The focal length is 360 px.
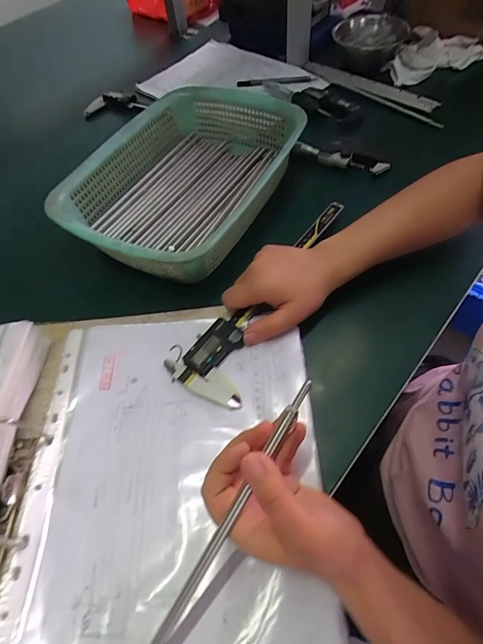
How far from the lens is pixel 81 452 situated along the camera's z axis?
1.033 ft

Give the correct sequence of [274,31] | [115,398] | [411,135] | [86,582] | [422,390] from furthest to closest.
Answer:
[274,31]
[411,135]
[422,390]
[115,398]
[86,582]

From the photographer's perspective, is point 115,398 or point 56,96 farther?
point 56,96

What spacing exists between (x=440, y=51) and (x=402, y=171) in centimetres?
18.3

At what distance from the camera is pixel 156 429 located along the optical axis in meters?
0.321

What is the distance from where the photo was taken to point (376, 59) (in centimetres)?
60.1

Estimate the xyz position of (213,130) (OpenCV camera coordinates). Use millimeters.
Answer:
(-41, -287, 548)

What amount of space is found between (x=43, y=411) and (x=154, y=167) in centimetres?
35.7

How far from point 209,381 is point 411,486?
0.215 metres

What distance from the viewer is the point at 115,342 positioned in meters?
0.366

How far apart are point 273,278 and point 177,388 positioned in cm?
13.7

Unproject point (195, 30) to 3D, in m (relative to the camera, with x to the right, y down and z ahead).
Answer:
(-0.095, -0.605, 0.757)

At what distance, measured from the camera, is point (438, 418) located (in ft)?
1.108

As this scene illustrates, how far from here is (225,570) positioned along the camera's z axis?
0.258 meters

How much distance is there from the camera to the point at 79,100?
3.693 feet

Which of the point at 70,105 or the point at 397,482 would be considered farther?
the point at 70,105

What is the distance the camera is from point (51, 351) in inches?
15.17

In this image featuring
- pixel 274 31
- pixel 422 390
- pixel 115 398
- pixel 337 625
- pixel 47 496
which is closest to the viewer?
pixel 337 625

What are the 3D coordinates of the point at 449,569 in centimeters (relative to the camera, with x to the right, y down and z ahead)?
(17.5, 20.9, 30.8)

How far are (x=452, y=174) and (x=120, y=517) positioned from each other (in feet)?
1.437

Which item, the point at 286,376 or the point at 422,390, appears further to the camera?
the point at 422,390

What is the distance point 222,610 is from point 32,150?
4.920ft

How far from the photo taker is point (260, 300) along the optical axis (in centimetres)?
35.5
